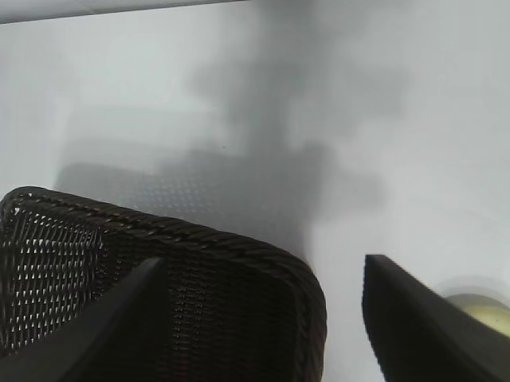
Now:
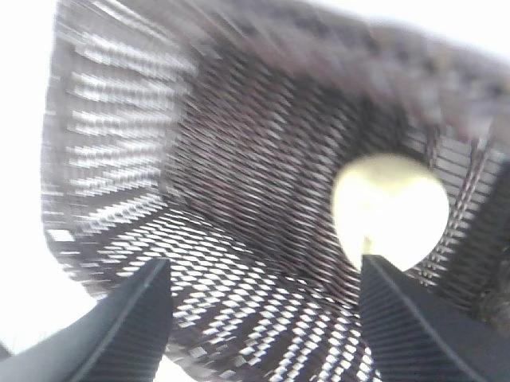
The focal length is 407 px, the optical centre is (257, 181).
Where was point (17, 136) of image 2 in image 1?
out of view
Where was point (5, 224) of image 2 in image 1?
out of view
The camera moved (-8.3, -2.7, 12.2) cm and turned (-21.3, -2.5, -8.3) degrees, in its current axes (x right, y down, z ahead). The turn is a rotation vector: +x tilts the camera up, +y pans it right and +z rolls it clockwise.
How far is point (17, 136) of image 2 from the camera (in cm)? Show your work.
Match in image 1: out of view, so can't triangulate
Estimated depth ≈ 36.2 cm
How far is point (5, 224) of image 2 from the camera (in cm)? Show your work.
Match in image 1: out of view, so can't triangulate
Estimated depth ≈ 38.0 cm
